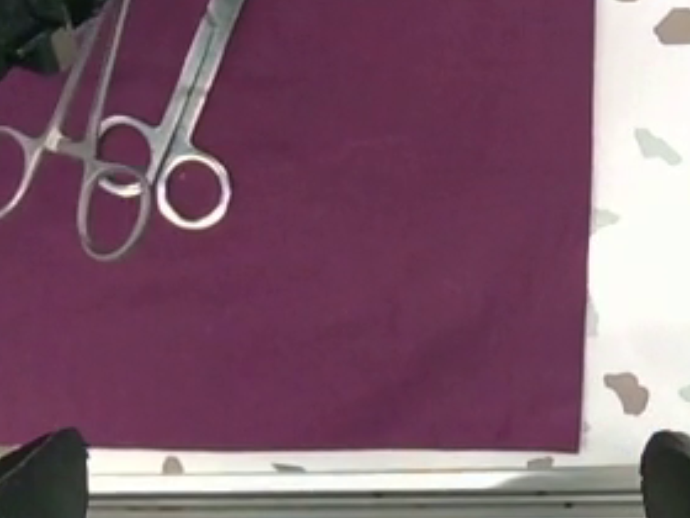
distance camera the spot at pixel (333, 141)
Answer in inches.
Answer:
13.6
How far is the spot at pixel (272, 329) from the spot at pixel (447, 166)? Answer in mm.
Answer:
88
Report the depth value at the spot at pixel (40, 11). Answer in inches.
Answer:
8.5
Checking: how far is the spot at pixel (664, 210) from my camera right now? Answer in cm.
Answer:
33.6
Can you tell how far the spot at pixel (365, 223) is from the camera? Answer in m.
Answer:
0.349
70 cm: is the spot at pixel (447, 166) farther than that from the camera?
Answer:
No
